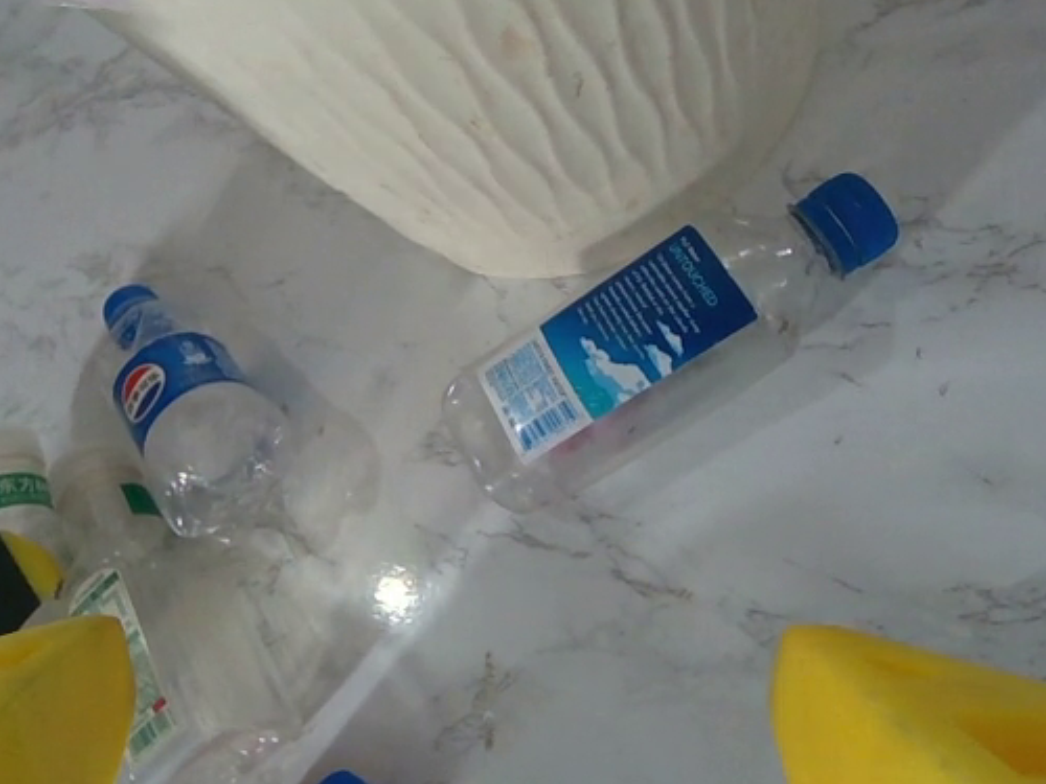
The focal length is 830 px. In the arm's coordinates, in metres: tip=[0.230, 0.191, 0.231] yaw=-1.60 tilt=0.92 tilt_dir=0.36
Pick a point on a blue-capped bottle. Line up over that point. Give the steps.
Blue-capped bottle: at (657, 352)
Where the gripper would land: (744, 681)
Error right in the picture ~ -0.007 m
Error up in the picture ~ 0.098 m
Picture right, in the arm's axes = (cos(yaw), sin(yaw)) = (cos(-1.60), sin(-1.60)) = (-0.029, -1.000)
Picture up, in the arm's axes = (-sin(yaw), cos(yaw)) = (1.000, -0.029)
Move = error right * picture right + error up * picture up = -0.007 * (-0.029, -1.000) + 0.098 * (1.000, -0.029) = (0.098, 0.004) m
Goal = tip + move = (0.230, 0.191) + (0.098, 0.004) = (0.328, 0.195) m
Length of the move = sqrt(0.098**2 + 0.004**2) = 0.098 m
Lined up to begin with (within 0.02 m)? 0.098 >= 0.02, so no
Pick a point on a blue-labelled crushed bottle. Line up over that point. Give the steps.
Blue-labelled crushed bottle: at (187, 414)
Where the gripper would land: (744, 681)
Error right in the picture ~ -0.200 m
Error up in the picture ~ 0.101 m
Picture right, in the arm's axes = (cos(yaw), sin(yaw)) = (cos(-1.60), sin(-1.60)) = (-0.029, -1.000)
Picture up, in the arm's axes = (-sin(yaw), cos(yaw)) = (1.000, -0.029)
Move = error right * picture right + error up * picture up = -0.200 * (-0.029, -1.000) + 0.101 * (1.000, -0.029) = (0.107, 0.197) m
Goal = tip + move = (0.230, 0.191) + (0.107, 0.197) = (0.337, 0.388) m
Length of the move = sqrt(0.107**2 + 0.197**2) = 0.224 m
Lined up to begin with (within 0.02 m)? 0.224 >= 0.02, so no
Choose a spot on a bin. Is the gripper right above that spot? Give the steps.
Bin: at (511, 28)
Where the gripper would land: (744, 681)
Error right in the picture ~ -0.013 m
Error up in the picture ~ 0.147 m
Picture right, in the arm's axes = (cos(yaw), sin(yaw)) = (cos(-1.60), sin(-1.60)) = (-0.029, -1.000)
Picture up, in the arm's axes = (-sin(yaw), cos(yaw)) = (1.000, -0.029)
Move = error right * picture right + error up * picture up = -0.013 * (-0.029, -1.000) + 0.147 * (1.000, -0.029) = (0.147, 0.009) m
Goal = tip + move = (0.230, 0.191) + (0.147, 0.009) = (0.377, 0.200) m
Length of the move = sqrt(0.147**2 + 0.009**2) = 0.147 m
Lined up (within 0.02 m)? 0.147 >= 0.02, so no
